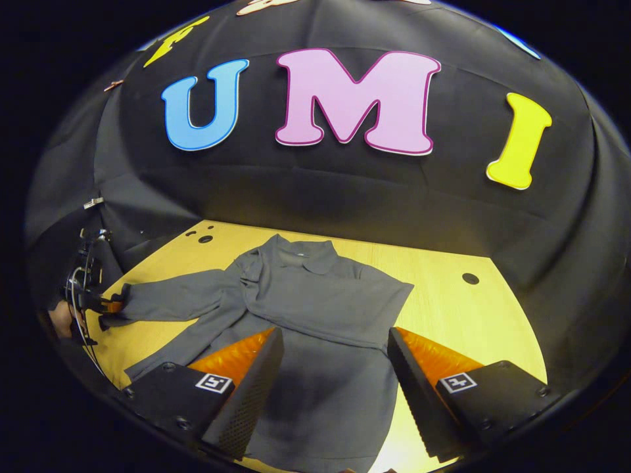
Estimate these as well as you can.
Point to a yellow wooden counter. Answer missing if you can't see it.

<440, 282>

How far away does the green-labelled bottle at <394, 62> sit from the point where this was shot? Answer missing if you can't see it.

missing

